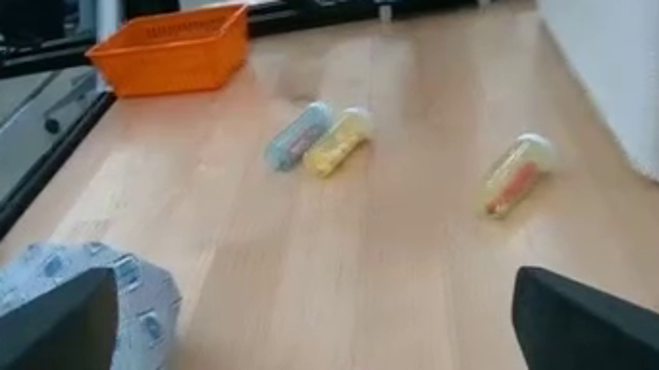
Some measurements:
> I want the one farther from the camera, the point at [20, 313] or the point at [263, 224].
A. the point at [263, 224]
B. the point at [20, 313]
A
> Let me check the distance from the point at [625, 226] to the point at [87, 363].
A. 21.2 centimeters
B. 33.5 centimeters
B
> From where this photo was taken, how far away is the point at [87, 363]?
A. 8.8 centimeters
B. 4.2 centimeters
A
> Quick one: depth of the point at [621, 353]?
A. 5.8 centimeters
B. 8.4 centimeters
B
